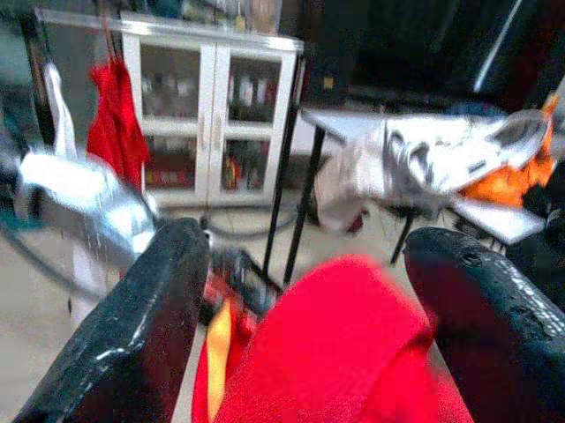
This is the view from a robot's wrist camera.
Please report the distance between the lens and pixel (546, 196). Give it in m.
Depth: 0.700 meters.
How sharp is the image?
blurry, especially up close
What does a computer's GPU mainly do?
processes graphics and parallel calculations
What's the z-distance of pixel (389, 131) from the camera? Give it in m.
About 0.788 meters.
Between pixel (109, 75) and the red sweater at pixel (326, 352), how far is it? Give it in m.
About 0.897 meters, straight-line.
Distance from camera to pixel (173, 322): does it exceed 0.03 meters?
yes
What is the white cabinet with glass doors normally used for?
storing and displaying items
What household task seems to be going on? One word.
laundry
